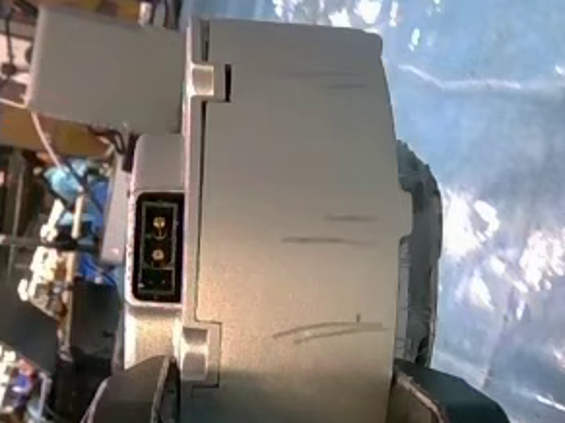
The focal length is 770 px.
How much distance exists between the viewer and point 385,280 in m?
0.092

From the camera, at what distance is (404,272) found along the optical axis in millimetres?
95

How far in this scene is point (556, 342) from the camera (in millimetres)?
158

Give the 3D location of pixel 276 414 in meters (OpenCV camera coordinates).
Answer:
(-0.001, 0.024, 0.090)

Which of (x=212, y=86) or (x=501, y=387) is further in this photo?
(x=501, y=387)

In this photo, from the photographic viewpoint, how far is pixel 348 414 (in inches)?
3.55

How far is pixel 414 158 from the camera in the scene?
4.21 inches

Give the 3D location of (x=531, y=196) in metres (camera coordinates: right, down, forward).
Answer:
(0.054, -0.003, 0.177)

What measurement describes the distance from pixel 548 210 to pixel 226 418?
0.105 metres

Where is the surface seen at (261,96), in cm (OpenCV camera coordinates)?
(-0.3, -1.5, 10.2)

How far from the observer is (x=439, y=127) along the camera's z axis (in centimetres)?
22.8

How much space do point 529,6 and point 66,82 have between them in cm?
70.9

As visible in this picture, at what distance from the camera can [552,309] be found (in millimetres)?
161

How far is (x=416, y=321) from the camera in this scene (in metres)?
0.100

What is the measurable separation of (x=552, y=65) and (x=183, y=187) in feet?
0.359

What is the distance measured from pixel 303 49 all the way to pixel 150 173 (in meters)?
0.027

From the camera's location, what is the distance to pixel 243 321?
0.089 m

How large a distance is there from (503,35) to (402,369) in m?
0.134
